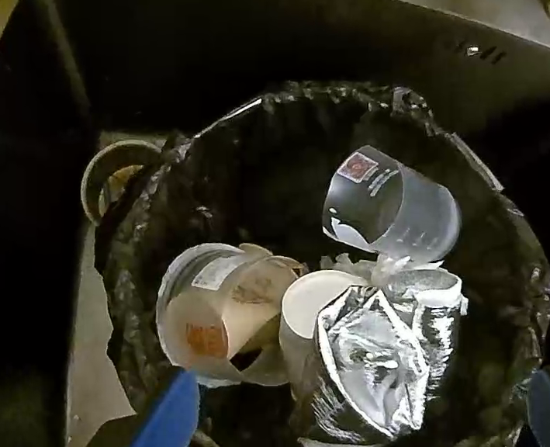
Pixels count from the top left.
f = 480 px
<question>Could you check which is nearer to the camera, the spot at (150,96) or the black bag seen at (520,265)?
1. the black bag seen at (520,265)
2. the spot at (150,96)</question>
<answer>1</answer>
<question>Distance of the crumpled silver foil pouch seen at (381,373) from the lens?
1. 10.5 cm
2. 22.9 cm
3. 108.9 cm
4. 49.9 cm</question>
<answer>2</answer>
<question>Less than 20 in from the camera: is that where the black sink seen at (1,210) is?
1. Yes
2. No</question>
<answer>1</answer>
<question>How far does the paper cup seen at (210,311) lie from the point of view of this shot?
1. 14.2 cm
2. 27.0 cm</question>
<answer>2</answer>
